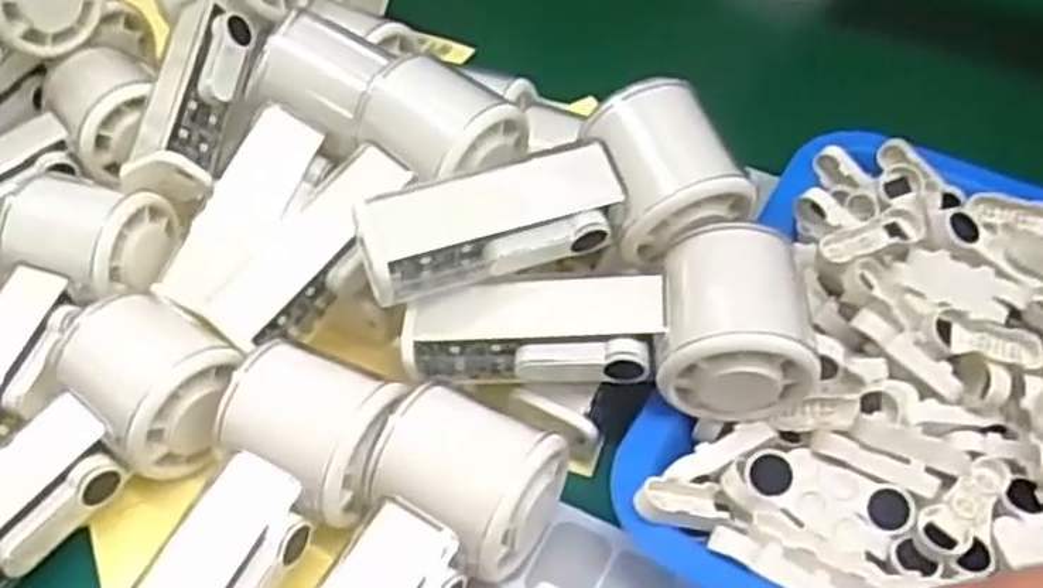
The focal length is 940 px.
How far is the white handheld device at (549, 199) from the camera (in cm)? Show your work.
Edges: (371, 289), (720, 138)
Physical span ≈ 15.0 cm
Span in pixels = sqrt((720 - 371)^2 + (289 - 138)^2) = 380 px
Distance = focal length * physical span / span in pixels = 940 * 15.0 / 380 = 37.1 cm
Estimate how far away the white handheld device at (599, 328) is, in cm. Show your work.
Edges: (415, 376), (802, 278)
Physical span ≈ 15.5 cm
Span in pixels = sqrt((802 - 415)^2 + (376 - 278)^2) = 399 px
Distance = focal length * physical span / span in pixels = 940 * 15.5 / 399 = 36.5 cm
